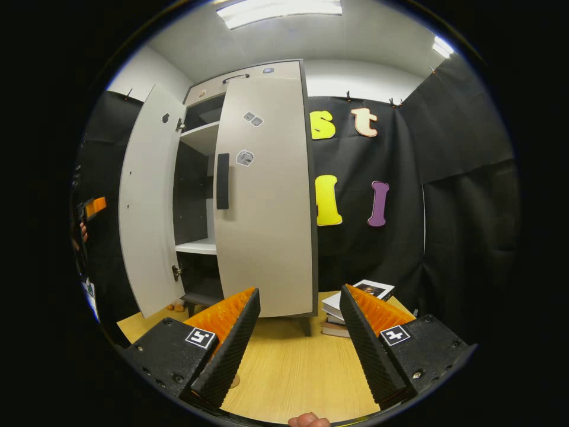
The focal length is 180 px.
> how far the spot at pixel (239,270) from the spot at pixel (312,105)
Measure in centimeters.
approx. 111.8cm
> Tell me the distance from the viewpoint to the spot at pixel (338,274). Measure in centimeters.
approx. 93.2cm
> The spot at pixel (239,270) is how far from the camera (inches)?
approx. 14.9in
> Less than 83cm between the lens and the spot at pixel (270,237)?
yes
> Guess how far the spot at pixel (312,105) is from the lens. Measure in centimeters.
approx. 92.8cm
